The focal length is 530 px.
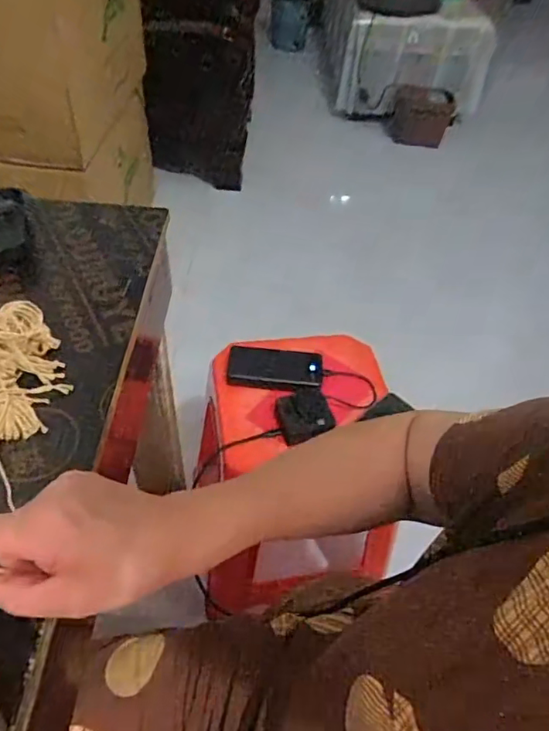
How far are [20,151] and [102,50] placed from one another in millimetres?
317

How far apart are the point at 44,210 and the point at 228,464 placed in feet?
1.355

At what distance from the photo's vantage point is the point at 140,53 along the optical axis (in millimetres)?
1513

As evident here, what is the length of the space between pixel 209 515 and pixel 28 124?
1309 mm

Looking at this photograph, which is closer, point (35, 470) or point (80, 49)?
point (35, 470)

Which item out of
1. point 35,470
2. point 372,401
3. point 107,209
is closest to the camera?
point 35,470

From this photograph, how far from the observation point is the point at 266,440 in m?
0.819

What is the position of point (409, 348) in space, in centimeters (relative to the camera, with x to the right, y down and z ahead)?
(65.7, -8.1, 259.3)

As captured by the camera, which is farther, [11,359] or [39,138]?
[39,138]

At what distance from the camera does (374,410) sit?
85.3cm

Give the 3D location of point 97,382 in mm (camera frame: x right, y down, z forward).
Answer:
(-145, 14, 436)

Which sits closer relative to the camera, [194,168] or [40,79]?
[40,79]

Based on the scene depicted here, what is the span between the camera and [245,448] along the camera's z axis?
2.633 feet

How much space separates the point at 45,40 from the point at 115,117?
34.2 cm

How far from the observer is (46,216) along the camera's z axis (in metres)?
0.571

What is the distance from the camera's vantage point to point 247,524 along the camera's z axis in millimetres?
336

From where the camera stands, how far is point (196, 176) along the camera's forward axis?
228.3cm

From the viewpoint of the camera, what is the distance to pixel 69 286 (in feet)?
1.672

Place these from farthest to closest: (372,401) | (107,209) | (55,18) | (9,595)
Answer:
1. (55,18)
2. (372,401)
3. (107,209)
4. (9,595)

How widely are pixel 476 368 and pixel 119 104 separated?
5.737ft

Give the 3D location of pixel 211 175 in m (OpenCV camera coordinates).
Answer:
(-0.275, -0.832, 2.327)

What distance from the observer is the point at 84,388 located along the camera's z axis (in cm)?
43.0

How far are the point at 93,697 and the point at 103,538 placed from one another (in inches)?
11.79
